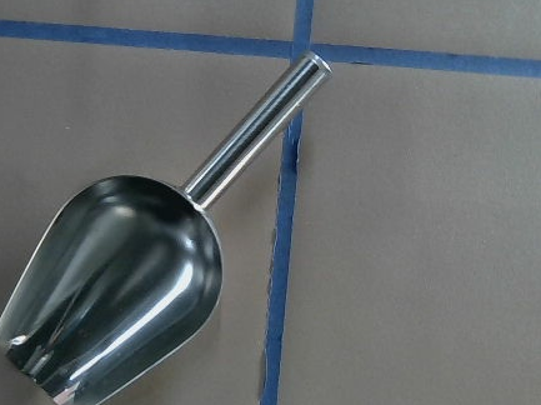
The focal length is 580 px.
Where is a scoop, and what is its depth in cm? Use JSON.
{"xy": [125, 288], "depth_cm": 31.7}
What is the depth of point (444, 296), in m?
0.338
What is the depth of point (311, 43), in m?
0.339
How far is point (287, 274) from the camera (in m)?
0.340
